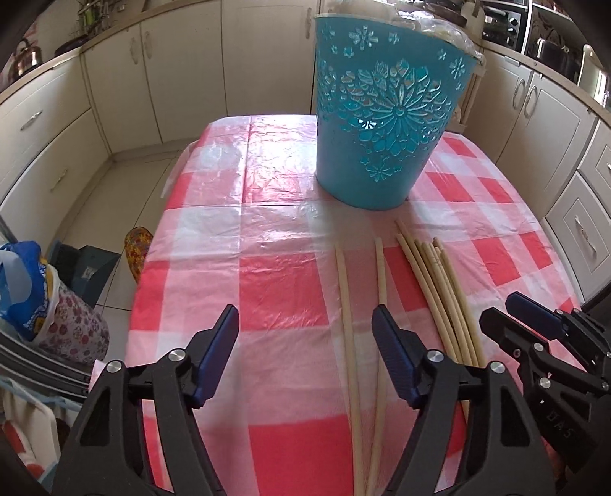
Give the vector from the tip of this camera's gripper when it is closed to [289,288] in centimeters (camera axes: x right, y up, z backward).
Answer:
(-1.0, 0.7, -2.8)

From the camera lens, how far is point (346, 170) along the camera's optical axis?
0.595ft

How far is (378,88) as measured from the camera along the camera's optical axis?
11.4cm

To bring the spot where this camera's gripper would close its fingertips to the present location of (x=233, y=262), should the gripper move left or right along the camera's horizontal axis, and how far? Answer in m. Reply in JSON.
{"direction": "left", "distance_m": 0.052}

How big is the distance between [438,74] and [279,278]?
175 millimetres

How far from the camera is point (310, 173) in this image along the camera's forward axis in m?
0.240

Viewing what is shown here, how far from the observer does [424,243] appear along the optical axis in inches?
7.24

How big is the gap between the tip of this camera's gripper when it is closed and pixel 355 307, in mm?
42

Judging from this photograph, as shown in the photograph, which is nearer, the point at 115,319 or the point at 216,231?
the point at 216,231

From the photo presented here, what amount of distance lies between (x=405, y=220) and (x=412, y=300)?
0.277 feet

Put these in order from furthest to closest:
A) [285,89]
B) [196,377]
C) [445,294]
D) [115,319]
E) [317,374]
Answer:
[285,89] > [115,319] > [445,294] > [317,374] > [196,377]

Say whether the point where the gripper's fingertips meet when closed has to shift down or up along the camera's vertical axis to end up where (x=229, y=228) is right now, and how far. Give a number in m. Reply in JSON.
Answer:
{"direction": "up", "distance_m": 0.051}

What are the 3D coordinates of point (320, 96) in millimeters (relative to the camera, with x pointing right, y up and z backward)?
(12, 113, -149)

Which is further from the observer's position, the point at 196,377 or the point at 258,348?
the point at 258,348

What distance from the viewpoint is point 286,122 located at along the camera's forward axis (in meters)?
0.313

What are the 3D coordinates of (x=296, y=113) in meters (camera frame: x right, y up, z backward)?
(-0.034, 0.590, -0.912)

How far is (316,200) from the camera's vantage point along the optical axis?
0.702 ft

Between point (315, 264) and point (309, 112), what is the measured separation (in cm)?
95.0

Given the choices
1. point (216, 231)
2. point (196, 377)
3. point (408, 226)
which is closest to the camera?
point (196, 377)

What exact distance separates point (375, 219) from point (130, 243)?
62.9 centimetres

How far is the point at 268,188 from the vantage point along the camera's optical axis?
0.720ft

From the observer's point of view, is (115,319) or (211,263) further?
(115,319)

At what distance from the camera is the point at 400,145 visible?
0.148 m

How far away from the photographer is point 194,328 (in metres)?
0.133

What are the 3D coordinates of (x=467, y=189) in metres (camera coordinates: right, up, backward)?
(0.221, 0.080, -0.257)

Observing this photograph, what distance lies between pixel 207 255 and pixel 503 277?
0.278 m

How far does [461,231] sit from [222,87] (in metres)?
1.009
